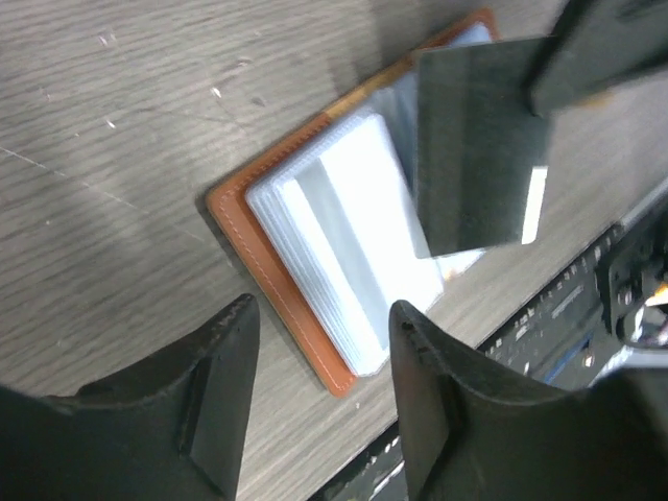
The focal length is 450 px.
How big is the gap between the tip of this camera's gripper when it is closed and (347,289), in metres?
0.02

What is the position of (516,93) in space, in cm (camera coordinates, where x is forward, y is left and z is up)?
(16.0, -6.5, 5.6)

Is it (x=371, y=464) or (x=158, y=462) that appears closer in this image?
(x=158, y=462)

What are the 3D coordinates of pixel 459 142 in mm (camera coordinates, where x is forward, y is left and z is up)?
(168, -47, 40)

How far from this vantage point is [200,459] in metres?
0.08

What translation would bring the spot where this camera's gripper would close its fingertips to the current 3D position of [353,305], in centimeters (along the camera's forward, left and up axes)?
(2.4, -1.1, -0.2)

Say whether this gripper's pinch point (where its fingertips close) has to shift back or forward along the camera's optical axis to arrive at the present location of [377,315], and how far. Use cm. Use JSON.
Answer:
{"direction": "forward", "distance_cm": 3.2}

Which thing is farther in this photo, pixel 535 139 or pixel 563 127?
pixel 563 127

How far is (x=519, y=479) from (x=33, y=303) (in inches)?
5.11

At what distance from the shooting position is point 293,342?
0.595 ft

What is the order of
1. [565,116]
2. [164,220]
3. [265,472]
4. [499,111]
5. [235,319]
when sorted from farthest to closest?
[565,116] > [265,472] > [499,111] > [164,220] > [235,319]

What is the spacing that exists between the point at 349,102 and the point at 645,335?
0.38 m

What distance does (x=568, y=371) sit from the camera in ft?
1.05

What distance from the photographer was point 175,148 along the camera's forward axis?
141mm

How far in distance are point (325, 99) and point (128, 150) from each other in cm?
7.3

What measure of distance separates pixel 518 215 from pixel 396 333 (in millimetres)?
88

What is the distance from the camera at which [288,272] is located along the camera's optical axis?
0.16 meters

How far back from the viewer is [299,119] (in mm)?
164

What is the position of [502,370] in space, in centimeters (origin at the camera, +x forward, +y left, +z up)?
(8.6, -3.2, -2.3)

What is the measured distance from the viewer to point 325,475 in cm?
20.6

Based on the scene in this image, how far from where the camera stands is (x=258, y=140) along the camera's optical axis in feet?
0.52

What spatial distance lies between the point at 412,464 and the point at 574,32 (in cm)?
13.9

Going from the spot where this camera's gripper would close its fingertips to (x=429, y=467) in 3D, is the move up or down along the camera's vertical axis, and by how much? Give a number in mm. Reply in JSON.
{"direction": "down", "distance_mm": 24}

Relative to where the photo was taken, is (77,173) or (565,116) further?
(565,116)

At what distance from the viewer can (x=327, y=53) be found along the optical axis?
6.56 inches

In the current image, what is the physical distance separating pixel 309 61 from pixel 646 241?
31.4 cm

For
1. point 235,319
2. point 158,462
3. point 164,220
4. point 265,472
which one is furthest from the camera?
point 265,472
